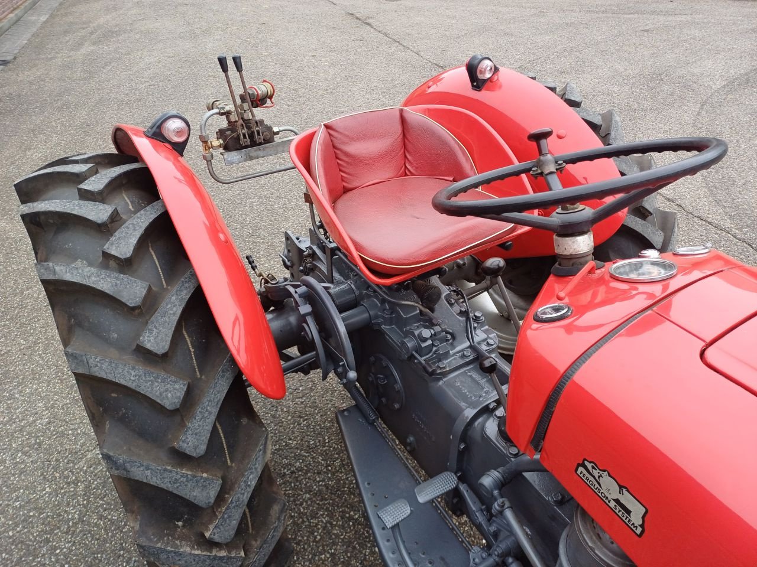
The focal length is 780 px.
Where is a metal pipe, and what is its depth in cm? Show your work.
Location: (243, 177)
Endpoints: (208, 172), (293, 169)
Apparent span = sqrt((293 - 208)**2 + (172 - 169)**2) = 85 px
Actual span ~ 20.9 cm
Depth = focal length * actual span / apparent span = 780 * 20.9 / 85 = 191.8 cm
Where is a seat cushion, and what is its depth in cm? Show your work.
Location: (410, 224)
Endpoints: (337, 215), (511, 231)
Apparent span = sqrt((511 - 337)**2 + (231 - 215)**2) = 175 px
Actual span ~ 38.2 cm
Depth = focal length * actual span / apparent span = 780 * 38.2 / 175 = 170.3 cm
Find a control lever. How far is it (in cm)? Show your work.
Location: (246, 96)
Endpoints: (235, 55), (259, 143)
Apparent span = sqrt((259 - 235)**2 + (143 - 55)**2) = 91 px
Actual span ~ 21.9 cm
Depth = focal length * actual span / apparent span = 780 * 21.9 / 91 = 187.7 cm
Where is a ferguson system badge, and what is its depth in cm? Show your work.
Location: (614, 495)
Endpoints: (581, 463), (643, 532)
Apparent span = sqrt((643 - 581)**2 + (532 - 463)**2) = 93 px
Actual span ~ 13.3 cm
Depth = focal length * actual span / apparent span = 780 * 13.3 / 93 = 111.5 cm
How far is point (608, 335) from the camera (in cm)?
115.5
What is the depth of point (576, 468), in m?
1.151
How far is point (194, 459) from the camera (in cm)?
141.5
